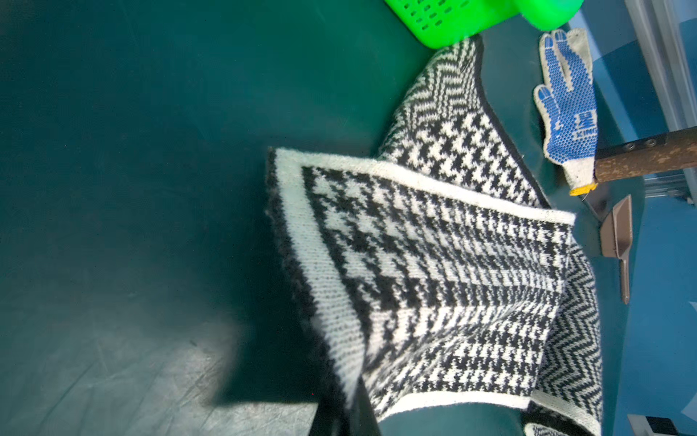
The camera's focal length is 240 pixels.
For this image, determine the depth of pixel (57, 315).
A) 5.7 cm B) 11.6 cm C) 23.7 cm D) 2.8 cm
B
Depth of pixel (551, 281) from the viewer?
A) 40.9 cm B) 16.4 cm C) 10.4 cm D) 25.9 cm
D
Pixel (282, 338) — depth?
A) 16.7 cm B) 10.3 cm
A
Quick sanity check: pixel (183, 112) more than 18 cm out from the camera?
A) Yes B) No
B
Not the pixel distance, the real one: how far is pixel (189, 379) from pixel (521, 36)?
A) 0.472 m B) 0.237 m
A
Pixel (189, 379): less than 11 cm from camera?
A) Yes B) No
B
